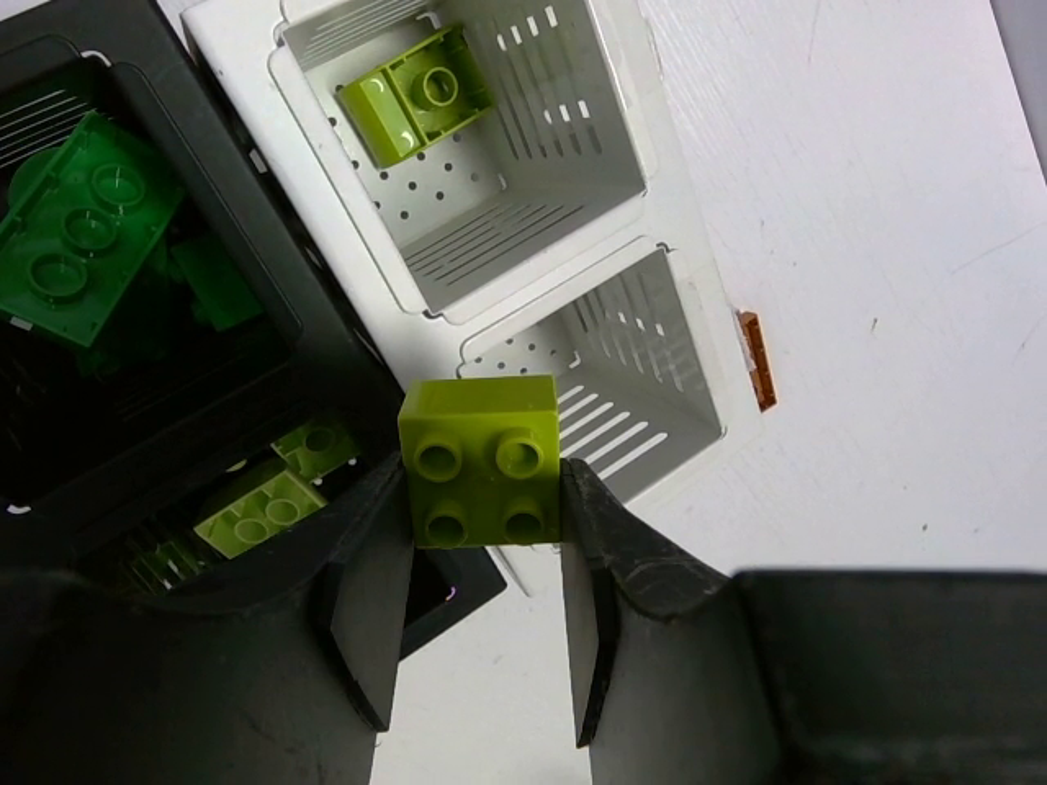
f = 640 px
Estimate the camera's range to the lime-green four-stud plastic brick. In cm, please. 13.5 centimetres
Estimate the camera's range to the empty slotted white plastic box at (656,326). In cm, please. 22.9 centimetres
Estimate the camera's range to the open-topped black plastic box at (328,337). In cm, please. 16.5 centimetres
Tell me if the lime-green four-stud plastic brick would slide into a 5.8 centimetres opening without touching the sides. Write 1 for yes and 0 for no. 1
